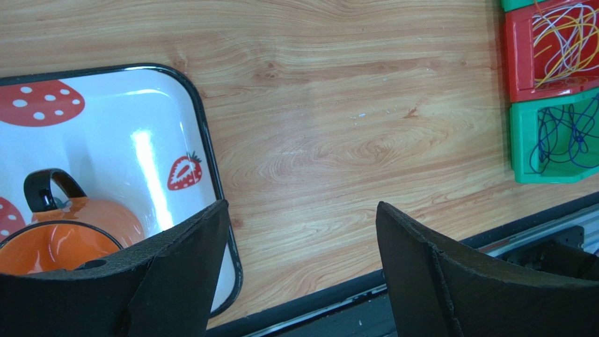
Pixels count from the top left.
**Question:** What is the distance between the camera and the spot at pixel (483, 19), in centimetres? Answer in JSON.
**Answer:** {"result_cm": 42.2}

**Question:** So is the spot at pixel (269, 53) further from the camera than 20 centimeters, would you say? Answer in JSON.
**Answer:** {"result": true}

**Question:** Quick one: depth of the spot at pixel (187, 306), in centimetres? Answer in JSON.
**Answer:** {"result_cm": 9.7}

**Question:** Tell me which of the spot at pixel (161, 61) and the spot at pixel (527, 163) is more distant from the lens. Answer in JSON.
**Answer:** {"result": "spot at pixel (527, 163)"}

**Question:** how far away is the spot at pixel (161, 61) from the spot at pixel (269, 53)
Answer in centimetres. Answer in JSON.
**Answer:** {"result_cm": 10.9}

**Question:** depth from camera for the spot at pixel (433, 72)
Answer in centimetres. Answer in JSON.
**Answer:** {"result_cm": 40.5}

